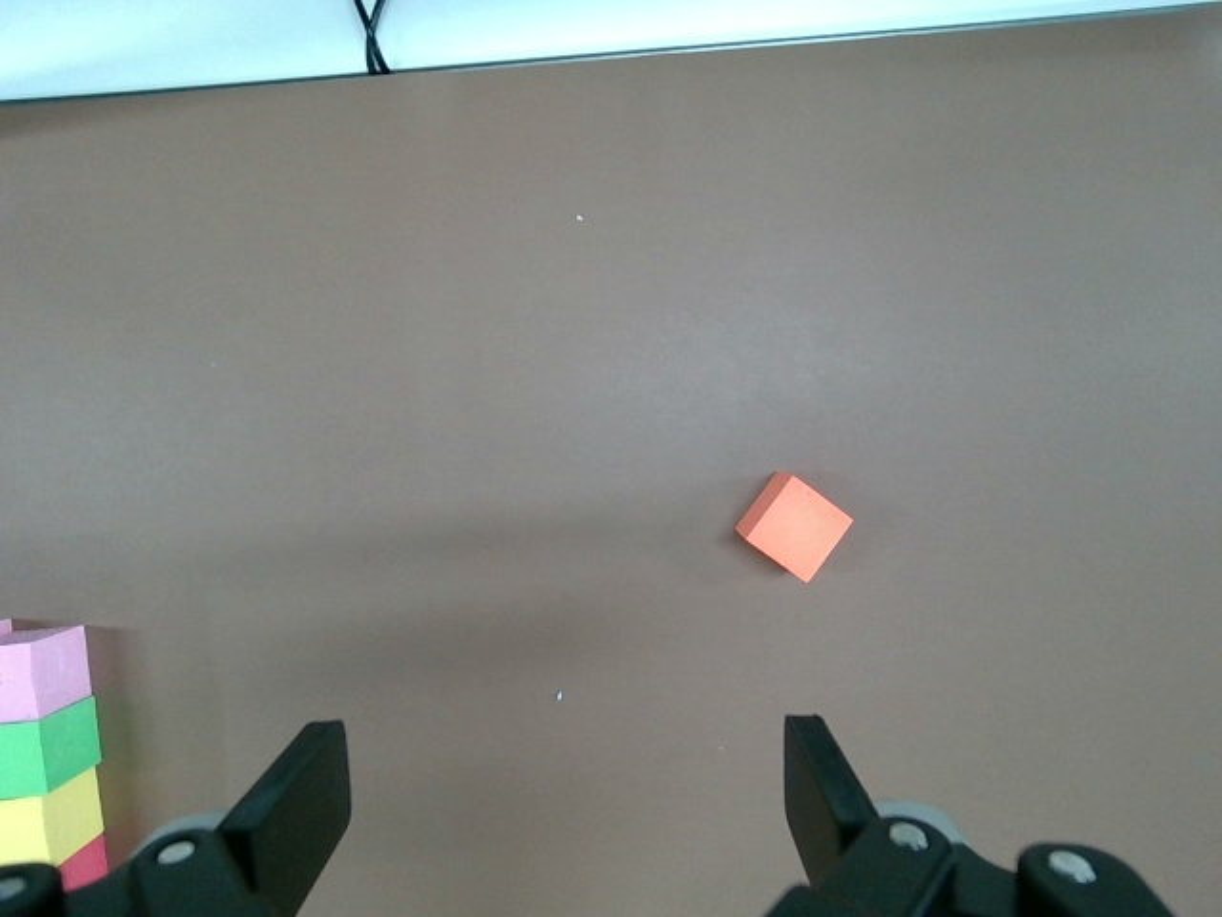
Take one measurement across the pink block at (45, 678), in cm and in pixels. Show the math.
Real size ≈ 6.9 cm
Endpoints: (45, 629), (45, 715)
Size in pixels = 715 - 629 = 86 px
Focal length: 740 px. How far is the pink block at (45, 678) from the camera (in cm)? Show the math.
Depth = focal length · real size / size in pixels = 740 · 6.9 / 86 = 59.4 cm
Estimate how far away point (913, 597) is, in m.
0.63
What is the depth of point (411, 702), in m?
0.64
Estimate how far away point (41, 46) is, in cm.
60.1
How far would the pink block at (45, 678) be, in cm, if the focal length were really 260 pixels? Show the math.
Depth = focal length · real size / size in pixels = 260 · 6.9 / 86 = 20.9 cm
